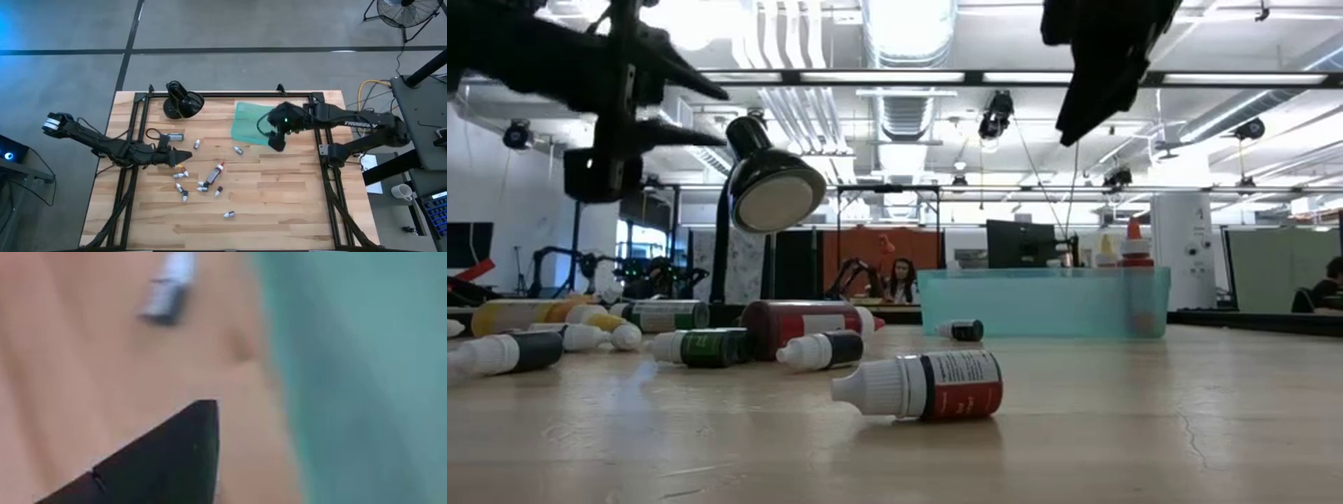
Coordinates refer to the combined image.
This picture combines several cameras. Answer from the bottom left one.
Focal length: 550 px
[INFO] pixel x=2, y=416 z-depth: 12.7 inches
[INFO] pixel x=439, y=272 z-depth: 12.5 inches
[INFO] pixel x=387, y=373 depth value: 12.2 inches
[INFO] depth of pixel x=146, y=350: 12.7 inches
